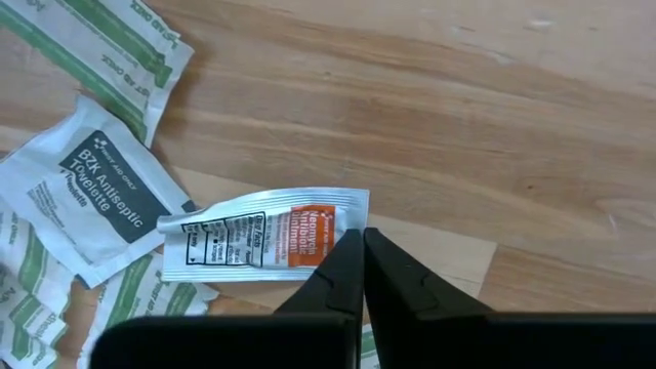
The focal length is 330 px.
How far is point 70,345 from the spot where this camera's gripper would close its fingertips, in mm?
105

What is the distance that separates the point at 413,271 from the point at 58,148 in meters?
0.10

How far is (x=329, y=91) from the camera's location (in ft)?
0.27

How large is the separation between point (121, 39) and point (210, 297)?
0.246 feet

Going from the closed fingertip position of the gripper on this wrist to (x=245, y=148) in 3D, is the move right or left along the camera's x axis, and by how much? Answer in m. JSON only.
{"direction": "left", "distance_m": 0.034}

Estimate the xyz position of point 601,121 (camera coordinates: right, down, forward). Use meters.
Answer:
(0.063, -0.015, 0.077)

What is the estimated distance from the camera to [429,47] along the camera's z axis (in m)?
0.08

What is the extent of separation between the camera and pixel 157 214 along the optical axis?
94 millimetres

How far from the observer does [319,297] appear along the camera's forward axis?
6.2cm

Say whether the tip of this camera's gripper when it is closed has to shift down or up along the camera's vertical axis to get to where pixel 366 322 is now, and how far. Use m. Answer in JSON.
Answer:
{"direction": "down", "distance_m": 0.022}

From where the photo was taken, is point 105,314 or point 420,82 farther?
point 105,314

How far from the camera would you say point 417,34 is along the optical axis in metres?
0.08

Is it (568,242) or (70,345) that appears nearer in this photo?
(568,242)

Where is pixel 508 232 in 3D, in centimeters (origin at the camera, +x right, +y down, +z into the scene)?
(4.6, 1.3, 8.6)

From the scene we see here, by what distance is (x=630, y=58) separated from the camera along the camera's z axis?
0.241ft

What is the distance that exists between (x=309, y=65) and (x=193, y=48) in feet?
0.10

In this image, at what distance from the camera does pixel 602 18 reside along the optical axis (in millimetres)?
72

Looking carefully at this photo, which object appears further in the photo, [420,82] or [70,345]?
[70,345]

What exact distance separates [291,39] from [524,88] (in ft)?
0.18

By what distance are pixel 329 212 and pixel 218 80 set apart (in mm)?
44

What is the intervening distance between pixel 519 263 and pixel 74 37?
0.13 meters

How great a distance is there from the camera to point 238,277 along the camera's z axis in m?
0.10

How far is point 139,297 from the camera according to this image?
10.2 centimetres

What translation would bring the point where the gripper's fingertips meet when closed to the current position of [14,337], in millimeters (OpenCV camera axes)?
(-117, 33, 0)

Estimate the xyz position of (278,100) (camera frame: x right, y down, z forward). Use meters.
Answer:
(-0.014, -0.021, 0.083)
